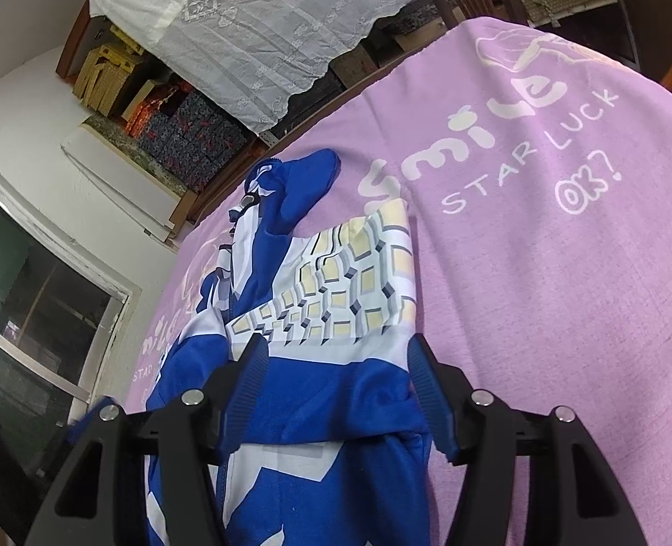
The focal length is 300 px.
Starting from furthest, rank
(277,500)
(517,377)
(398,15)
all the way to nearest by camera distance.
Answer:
(398,15) → (277,500) → (517,377)

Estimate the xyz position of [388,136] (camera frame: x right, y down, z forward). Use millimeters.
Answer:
(60, -158, 312)

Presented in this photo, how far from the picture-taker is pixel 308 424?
0.160 metres

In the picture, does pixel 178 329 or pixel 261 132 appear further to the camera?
pixel 261 132

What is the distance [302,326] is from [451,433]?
17.1cm

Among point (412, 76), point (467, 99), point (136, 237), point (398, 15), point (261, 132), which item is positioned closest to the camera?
point (467, 99)

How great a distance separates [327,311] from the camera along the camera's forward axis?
8.45 inches

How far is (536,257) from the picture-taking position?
0.441 ft

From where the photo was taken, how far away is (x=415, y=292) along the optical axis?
0.548ft

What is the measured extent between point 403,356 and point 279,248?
17.4 centimetres

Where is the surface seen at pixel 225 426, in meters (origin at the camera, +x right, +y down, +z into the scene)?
(-0.030, 0.042, 0.069)

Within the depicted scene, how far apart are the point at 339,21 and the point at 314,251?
100.3 centimetres

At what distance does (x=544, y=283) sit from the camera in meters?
0.125

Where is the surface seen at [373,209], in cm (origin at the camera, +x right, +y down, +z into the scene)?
(3.3, -5.5, 25.4)

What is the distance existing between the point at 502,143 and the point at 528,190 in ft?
0.199

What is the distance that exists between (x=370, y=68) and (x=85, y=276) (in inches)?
64.43

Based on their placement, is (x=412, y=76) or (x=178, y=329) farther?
(x=178, y=329)

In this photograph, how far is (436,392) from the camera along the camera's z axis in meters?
0.083

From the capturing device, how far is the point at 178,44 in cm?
77.3

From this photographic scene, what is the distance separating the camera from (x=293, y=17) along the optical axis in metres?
0.744

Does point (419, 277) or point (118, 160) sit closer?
point (419, 277)

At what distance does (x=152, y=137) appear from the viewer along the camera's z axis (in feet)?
4.262

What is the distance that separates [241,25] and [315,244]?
1047mm
